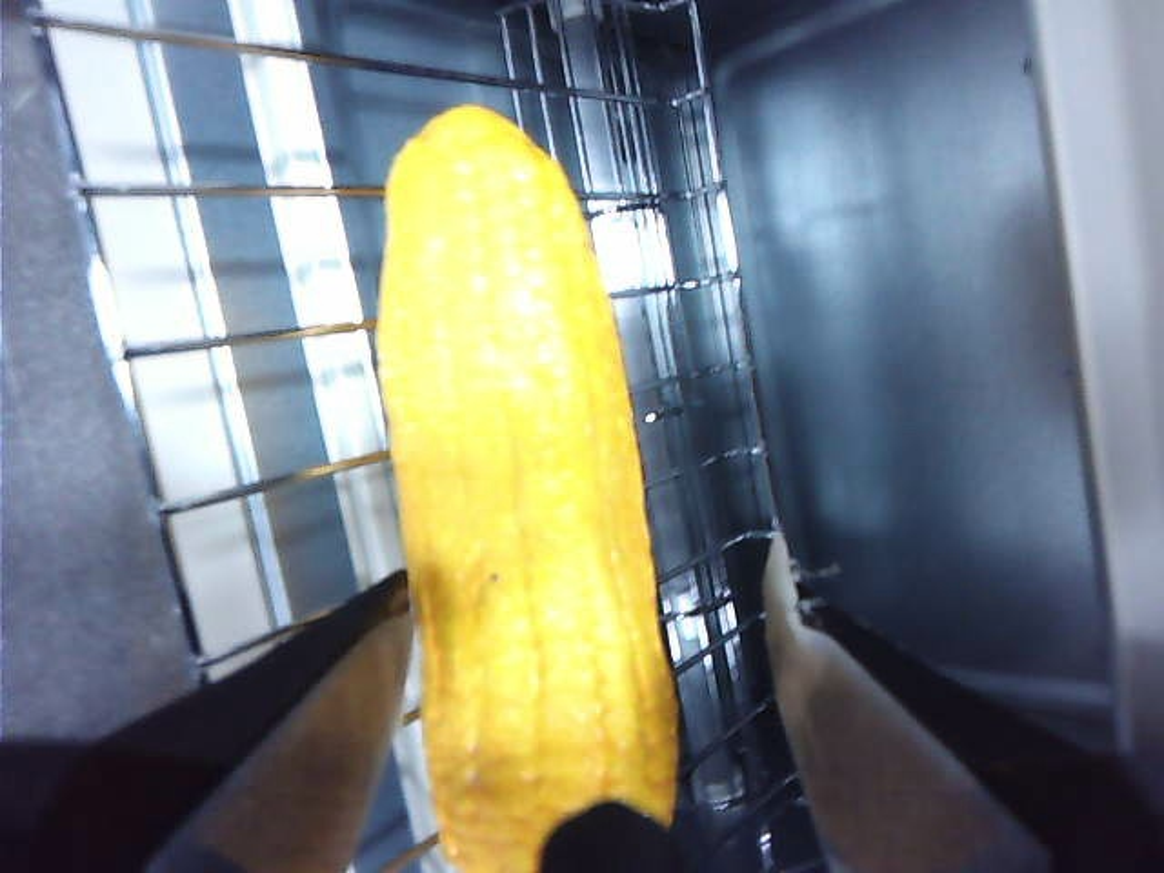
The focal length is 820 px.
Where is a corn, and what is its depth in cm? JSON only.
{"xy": [519, 511], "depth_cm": 12.7}
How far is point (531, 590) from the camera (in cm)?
12.6
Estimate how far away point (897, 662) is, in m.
0.100
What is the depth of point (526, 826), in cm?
12.5
